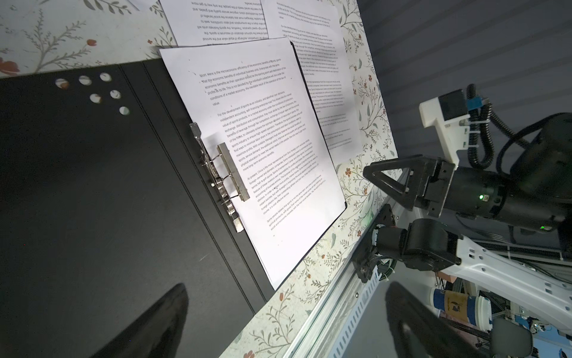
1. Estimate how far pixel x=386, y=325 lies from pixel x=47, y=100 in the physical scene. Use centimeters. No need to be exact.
The segment joining pixel x=47, y=100 and pixel x=386, y=325 has a length of 68 cm.
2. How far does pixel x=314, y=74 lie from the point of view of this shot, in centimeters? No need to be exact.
Pixel x=314, y=74 appears at a camera distance of 37 cm.
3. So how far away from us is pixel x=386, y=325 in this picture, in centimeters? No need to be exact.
The depth of pixel x=386, y=325 is 49 cm.
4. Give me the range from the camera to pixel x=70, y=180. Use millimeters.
The camera sees pixel x=70, y=180 at a depth of 167 mm.
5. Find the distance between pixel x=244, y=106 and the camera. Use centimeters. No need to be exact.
From where the picture was taken, pixel x=244, y=106 is about 28 cm away.
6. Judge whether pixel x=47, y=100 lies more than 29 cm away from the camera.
no
